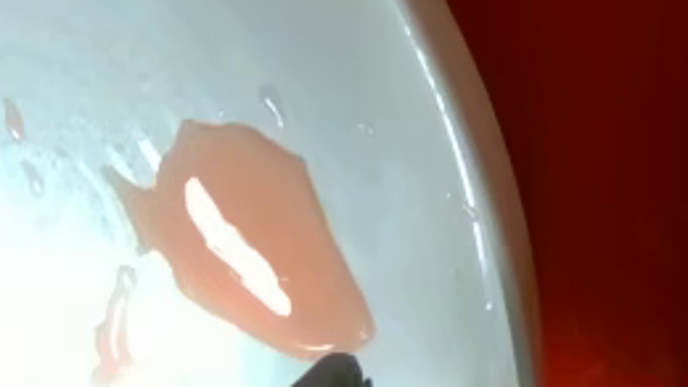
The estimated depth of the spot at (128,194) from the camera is 13 centimeters.
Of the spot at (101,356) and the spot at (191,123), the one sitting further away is the spot at (101,356).
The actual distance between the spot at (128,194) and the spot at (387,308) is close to 4 centimeters.
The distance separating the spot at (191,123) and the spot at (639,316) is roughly 6 centimeters.
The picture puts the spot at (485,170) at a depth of 10 centimeters.
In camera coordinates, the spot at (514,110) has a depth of 10 centimeters.
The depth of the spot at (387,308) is 11 centimeters.
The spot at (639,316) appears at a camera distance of 10 centimeters.
